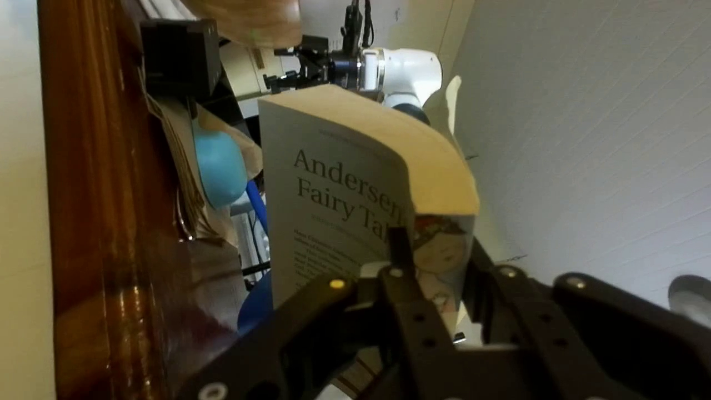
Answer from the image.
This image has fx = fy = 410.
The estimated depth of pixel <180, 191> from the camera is 28.3 centimetres.
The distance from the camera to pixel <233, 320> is 34.4 centimetres.
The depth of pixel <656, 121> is 186.9 centimetres.
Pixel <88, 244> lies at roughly 19.6 centimetres from the camera.
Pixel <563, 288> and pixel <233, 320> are 29.0 centimetres apart.
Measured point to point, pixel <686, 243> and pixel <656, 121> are 58.5 centimetres apart.
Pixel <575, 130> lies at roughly 229.1 centimetres from the camera.
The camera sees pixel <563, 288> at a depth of 11.9 centimetres.
